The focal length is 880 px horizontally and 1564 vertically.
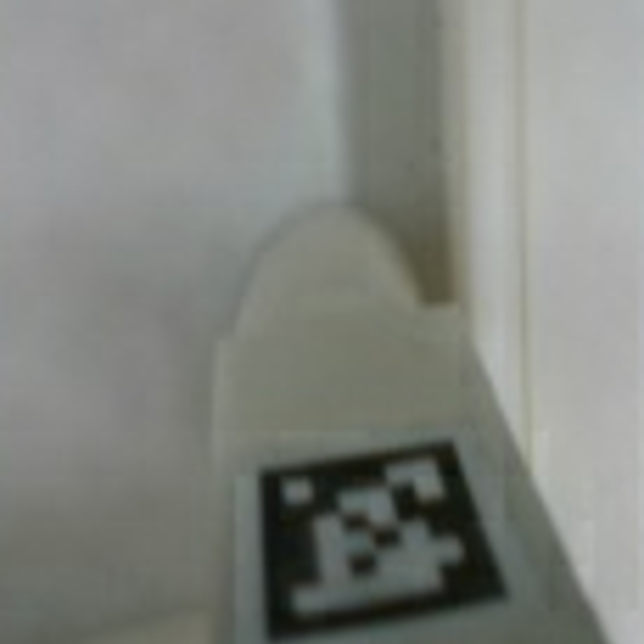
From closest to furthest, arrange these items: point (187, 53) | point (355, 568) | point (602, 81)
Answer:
point (355, 568)
point (602, 81)
point (187, 53)

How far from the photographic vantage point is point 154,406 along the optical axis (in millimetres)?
141

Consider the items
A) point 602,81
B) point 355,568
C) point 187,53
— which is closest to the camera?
point 355,568

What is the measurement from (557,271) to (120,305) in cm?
6.7

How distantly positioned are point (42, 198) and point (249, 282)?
3.1cm

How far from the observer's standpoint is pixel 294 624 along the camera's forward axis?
7.6cm

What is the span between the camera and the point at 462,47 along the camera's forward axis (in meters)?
0.117

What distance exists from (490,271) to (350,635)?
0.045m

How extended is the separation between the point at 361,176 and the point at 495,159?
0.102 ft

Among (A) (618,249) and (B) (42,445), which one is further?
(B) (42,445)

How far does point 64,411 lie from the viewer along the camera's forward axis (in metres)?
0.141

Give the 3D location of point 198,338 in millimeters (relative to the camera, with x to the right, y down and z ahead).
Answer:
(-19, 2, 140)

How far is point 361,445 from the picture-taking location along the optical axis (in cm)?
9.3

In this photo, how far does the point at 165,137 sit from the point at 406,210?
0.120 ft

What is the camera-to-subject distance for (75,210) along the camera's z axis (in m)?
0.135

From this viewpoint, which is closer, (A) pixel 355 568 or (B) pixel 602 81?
(A) pixel 355 568

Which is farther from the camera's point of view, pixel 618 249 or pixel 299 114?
pixel 299 114

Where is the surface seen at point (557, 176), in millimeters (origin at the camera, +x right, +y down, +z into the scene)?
(29, -10, 109)

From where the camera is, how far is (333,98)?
133mm

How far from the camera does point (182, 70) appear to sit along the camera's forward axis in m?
0.132

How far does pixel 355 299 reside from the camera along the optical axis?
0.124 m

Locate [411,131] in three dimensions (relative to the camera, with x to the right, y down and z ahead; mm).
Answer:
(14, -16, 134)

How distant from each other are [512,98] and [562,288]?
0.016 m
